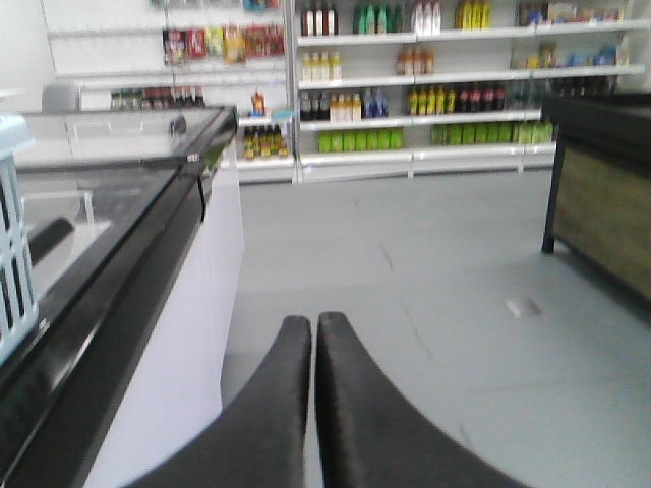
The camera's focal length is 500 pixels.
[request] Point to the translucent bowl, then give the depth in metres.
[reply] This image doesn't seem to have a translucent bowl in it.
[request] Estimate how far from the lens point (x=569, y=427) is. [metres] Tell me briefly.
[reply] 1.43 m from the camera.
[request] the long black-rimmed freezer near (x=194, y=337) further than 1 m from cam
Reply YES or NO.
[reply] NO
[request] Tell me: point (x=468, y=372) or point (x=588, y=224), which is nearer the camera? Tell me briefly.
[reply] Point (x=468, y=372) is the nearer one.
